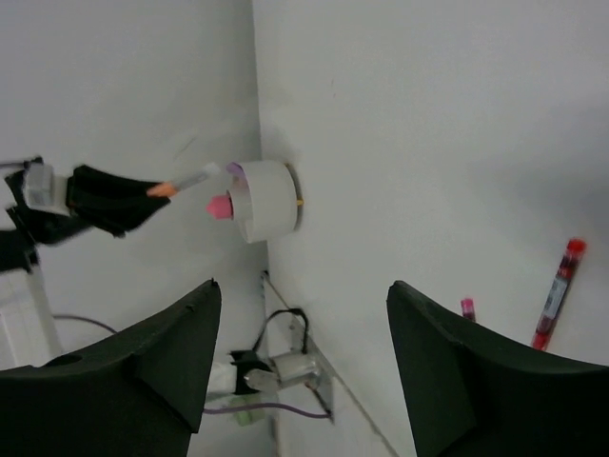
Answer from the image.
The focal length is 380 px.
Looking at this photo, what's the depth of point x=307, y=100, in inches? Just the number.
23.3
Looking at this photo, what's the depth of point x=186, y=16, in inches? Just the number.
30.6
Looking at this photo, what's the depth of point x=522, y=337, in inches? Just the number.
11.7
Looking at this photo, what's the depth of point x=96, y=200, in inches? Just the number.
20.4
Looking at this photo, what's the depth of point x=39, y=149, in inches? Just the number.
29.7
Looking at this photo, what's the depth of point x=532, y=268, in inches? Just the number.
11.0
